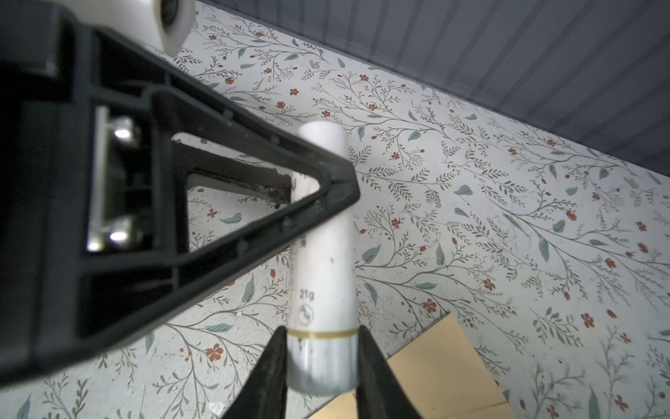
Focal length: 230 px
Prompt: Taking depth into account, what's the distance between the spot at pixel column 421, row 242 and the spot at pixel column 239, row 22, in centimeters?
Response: 55.1 cm

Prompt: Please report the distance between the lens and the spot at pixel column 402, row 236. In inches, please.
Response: 12.8 in

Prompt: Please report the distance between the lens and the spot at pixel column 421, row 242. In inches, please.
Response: 12.8 in

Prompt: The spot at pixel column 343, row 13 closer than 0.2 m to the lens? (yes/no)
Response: No

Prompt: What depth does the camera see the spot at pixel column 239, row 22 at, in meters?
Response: 0.505 m

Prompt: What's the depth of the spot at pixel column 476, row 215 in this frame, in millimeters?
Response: 352 mm

